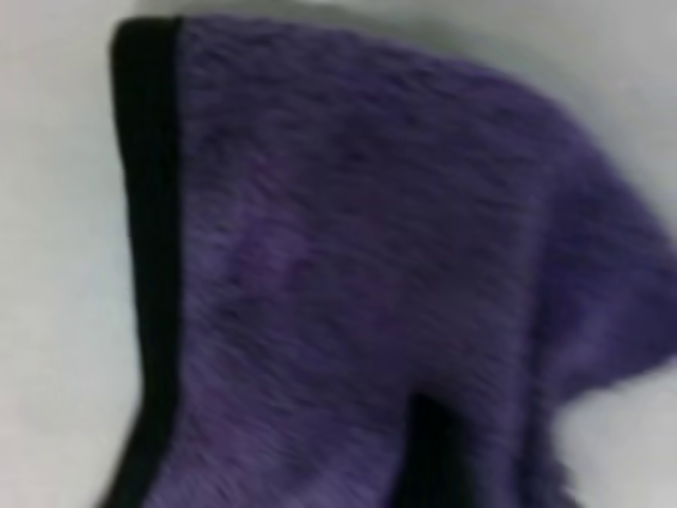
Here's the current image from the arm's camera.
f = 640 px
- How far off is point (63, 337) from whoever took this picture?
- 0.125 m.
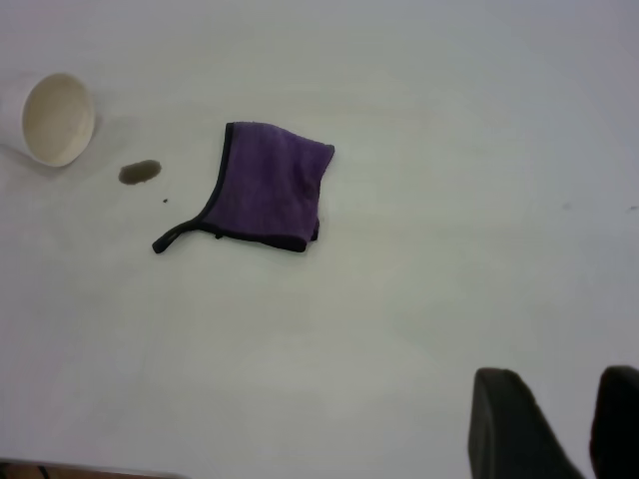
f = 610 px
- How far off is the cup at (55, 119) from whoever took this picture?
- 0.612 m.
